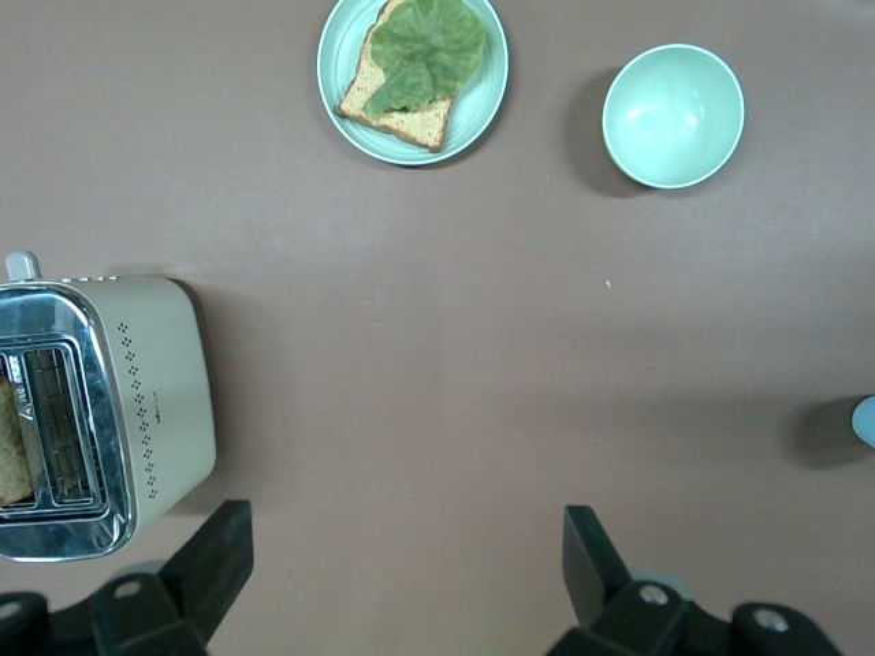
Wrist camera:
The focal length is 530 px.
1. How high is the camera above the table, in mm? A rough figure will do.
600 millimeters.
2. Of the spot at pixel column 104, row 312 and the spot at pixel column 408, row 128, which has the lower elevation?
The spot at pixel column 408, row 128.
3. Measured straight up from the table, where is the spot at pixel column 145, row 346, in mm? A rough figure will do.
114 millimeters.
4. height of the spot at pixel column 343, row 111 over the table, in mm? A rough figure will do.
20 millimeters.
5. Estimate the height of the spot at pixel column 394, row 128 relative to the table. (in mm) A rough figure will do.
21 millimeters.
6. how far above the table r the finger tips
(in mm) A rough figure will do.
446 millimeters.
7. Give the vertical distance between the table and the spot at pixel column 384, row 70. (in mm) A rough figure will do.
24 millimeters.
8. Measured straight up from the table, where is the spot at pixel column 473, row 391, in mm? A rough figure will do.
0 millimeters.
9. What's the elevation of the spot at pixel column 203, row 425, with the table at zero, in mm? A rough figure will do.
36 millimeters.
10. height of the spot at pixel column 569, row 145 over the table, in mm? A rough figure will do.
0 millimeters.
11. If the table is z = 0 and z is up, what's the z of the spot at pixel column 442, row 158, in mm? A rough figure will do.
15 millimeters.
